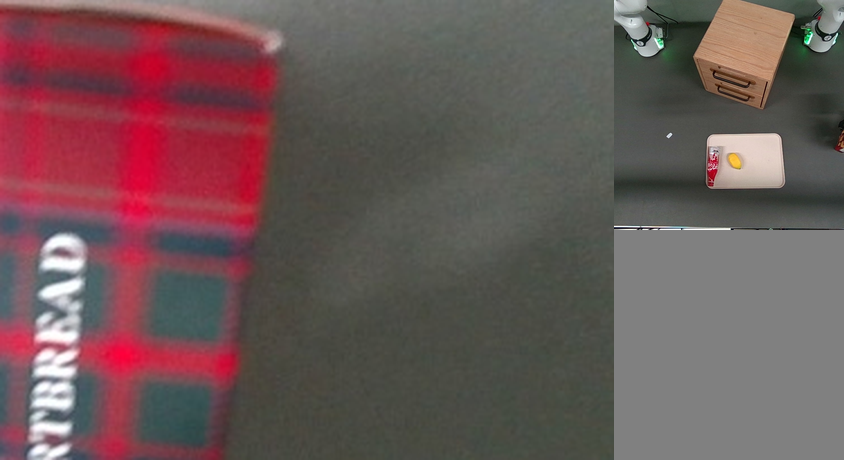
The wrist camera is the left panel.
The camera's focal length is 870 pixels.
d_depth(the point at (356, 261), the point at (10, 402)): 11 centimeters
the point at (158, 261) depth (from camera): 9 centimeters
depth to the red tartan carton at (68, 359): 9 centimeters
distance camera to the point at (374, 322): 20 centimeters
camera range to the point at (484, 290): 20 centimeters
